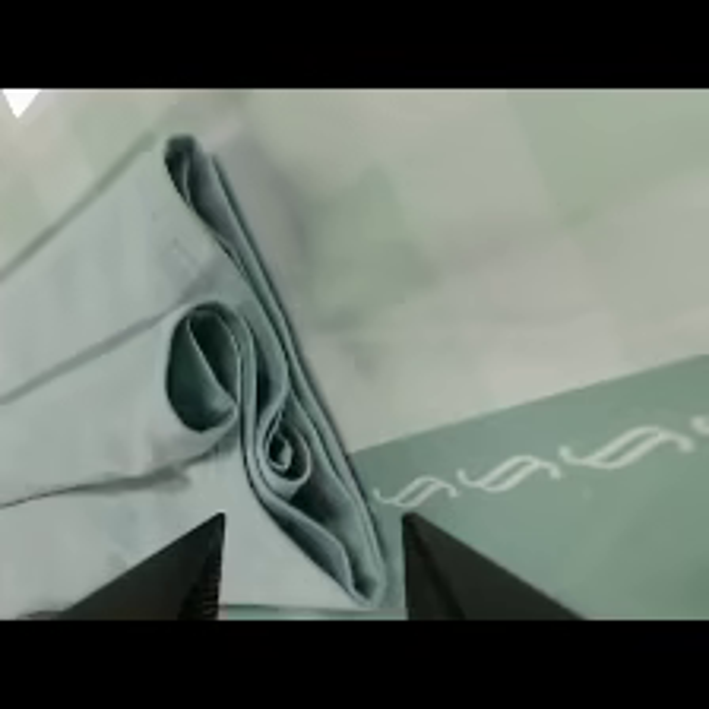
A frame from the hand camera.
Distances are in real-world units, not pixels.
Operator: Based on this photo, what's the distance between the point at 261,311 and the point at 508,166? Answer in a sentence.
Robot: The vector from the point at 261,311 to the point at 508,166 has a length of 0.100 m.
Operator: Based on this photo, what's the distance between the point at 289,213 and the point at 409,403? Answer in a sentence.
Robot: The vector from the point at 289,213 to the point at 409,403 has a length of 0.077 m.
Operator: Based on this photo, what's the distance between the point at 609,191 and the point at 147,590? Answer in a sentence.
Robot: The vector from the point at 609,191 to the point at 147,590 has a length of 0.146 m.
Operator: Under 0.15 m from the camera, the point at 438,226? Return a boolean.
Robot: False
Operator: How far from the camera would you say the point at 609,191 is? Answer in a sentence.
Robot: The distance between the lens and the point at 609,191 is 0.184 m.
Operator: If I'm looking through this camera, how far away is the point at 261,311? Answer in a sentence.
Robot: The estimated depth of the point at 261,311 from the camera is 0.259 m.
